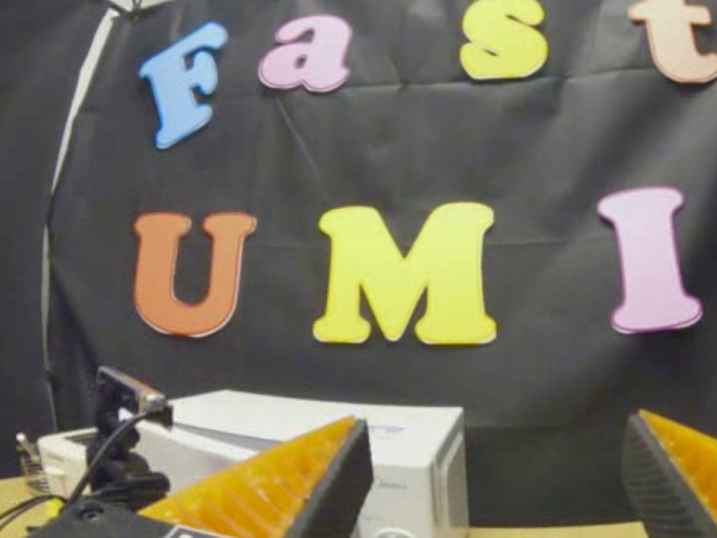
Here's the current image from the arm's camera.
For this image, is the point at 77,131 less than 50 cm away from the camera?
no

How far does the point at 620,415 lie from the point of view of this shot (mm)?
Depth: 790 mm.

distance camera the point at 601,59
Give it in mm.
908 mm or so.

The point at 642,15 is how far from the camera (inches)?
The point at 642,15 sits about 34 in away.

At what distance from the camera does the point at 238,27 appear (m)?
1.20 m.

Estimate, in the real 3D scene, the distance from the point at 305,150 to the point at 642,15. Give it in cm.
approx 84 cm

